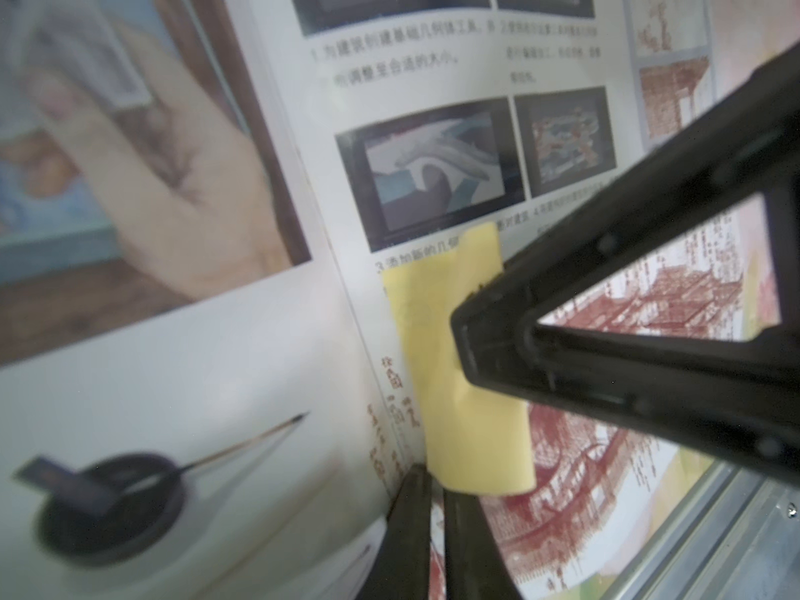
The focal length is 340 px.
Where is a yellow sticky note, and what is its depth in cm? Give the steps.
Position in the image: (463, 405)
Endpoints: (439, 253), (480, 495)
Span in pixels = √((480 − 439)² + (495 − 253)²) = 245 px
Actual span ≈ 6.3 cm
Distance from the camera = focal length × actual span ÷ span in pixels = 340 × 6.3 ÷ 245 = 8.7 cm
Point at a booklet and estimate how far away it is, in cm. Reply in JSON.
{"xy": [171, 395], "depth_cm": 6.4}
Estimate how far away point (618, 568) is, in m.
0.147
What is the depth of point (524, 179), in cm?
9.9
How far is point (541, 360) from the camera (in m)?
0.069
